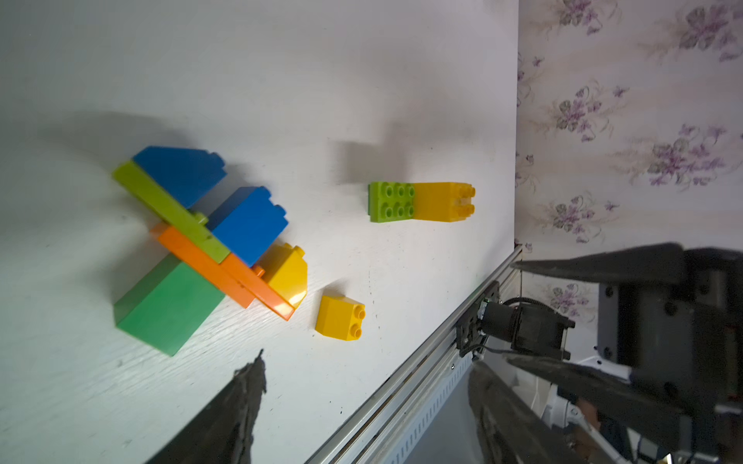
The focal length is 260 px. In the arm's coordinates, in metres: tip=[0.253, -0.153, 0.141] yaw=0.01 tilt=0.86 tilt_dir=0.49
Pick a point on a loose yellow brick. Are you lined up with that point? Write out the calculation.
Loose yellow brick: at (340, 317)
Going straight down, the gripper lands at: (251, 299)
Gap right in the image: about 0.085 m
Gap up in the image: about -0.042 m
Image right, in the arm's axes = (cos(yaw), sin(yaw)) = (cos(0.01), sin(0.01)) = (1.000, 0.010)
Image up, in the arm's axes = (-sin(yaw), cos(yaw)) = (-0.010, 1.000)
Move = gap right * image right + gap up * image up = 0.085 * (1.000, 0.010) + (-0.042) * (-0.010, 1.000) = (0.085, -0.041) m
Target = tip + move = (0.253, -0.153) + (0.085, -0.041) = (0.338, -0.194) m
Distance to move = sqrt(0.085^2 + (-0.041)^2) = 0.094 m
Lined up (within 0.02 m)? 0.094 >= 0.02, so no
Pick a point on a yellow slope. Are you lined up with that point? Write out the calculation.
Yellow slope: at (286, 275)
Going straight down, the gripper lands at: (251, 299)
Gap right in the image: about 0.026 m
Gap up in the image: about 0.009 m
Image right, in the arm's axes = (cos(yaw), sin(yaw)) = (cos(0.01), sin(0.01)) = (1.000, 0.010)
Image up, in the arm's axes = (-sin(yaw), cos(yaw)) = (-0.010, 1.000)
Move = gap right * image right + gap up * image up = 0.026 * (1.000, 0.010) + 0.009 * (-0.010, 1.000) = (0.026, 0.009) m
Target = tip + move = (0.253, -0.153) + (0.026, 0.009) = (0.279, -0.144) m
Distance to move = sqrt(0.026^2 + 0.009^2) = 0.028 m
Lined up (within 0.02 m)? 0.028 >= 0.02, so no
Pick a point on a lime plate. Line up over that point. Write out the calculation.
Lime plate: at (391, 200)
Going straight down, the gripper lands at: (251, 299)
Gap right in the image: about 0.110 m
Gap up in the image: about 0.058 m
Image right, in the arm's axes = (cos(yaw), sin(yaw)) = (cos(0.01), sin(0.01)) = (1.000, 0.010)
Image up, in the arm's axes = (-sin(yaw), cos(yaw)) = (-0.010, 1.000)
Move = gap right * image right + gap up * image up = 0.110 * (1.000, 0.010) + 0.058 * (-0.010, 1.000) = (0.109, 0.059) m
Target = tip + move = (0.253, -0.153) + (0.109, 0.059) = (0.362, -0.094) m
Distance to move = sqrt(0.109^2 + 0.059^2) = 0.124 m
Already lined up (within 0.02 m)? 0.124 >= 0.02, so no
